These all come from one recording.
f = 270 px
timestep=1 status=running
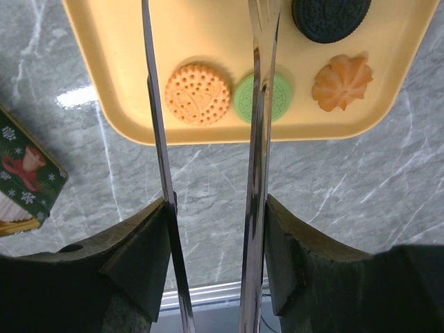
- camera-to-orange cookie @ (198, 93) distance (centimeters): 19.6
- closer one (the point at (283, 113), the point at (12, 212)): point at (283, 113)
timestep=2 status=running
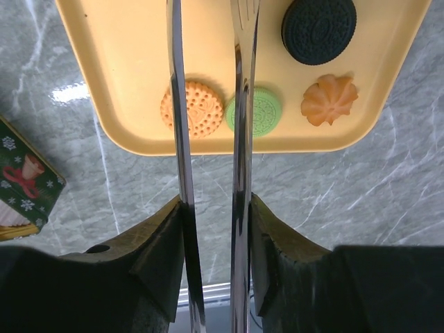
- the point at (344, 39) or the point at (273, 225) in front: point at (273, 225)
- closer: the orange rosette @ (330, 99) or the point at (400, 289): point at (400, 289)
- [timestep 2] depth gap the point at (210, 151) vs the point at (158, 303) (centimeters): 15.1
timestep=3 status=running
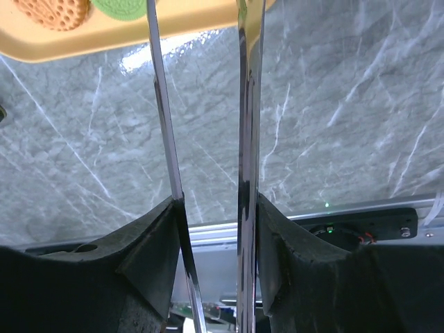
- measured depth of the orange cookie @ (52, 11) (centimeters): 17.2
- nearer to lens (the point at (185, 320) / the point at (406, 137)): point at (406, 137)
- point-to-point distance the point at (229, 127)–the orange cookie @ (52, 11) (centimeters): 15.3
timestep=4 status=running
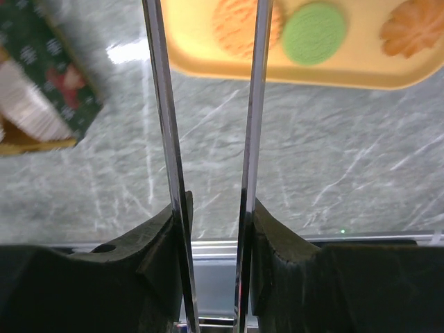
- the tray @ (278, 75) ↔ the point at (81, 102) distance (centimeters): 17.1
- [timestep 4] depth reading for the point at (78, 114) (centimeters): 23.3
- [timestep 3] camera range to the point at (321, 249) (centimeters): 7.4
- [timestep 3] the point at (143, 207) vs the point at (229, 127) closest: point at (229, 127)
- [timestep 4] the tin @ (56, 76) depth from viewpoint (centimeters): 21.4
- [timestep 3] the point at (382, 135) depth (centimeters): 24.0
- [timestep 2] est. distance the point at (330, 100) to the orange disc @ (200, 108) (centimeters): 9.9
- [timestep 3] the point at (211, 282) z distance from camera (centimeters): 68.1
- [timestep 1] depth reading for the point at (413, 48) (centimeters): 18.3
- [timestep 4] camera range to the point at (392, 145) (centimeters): 27.9
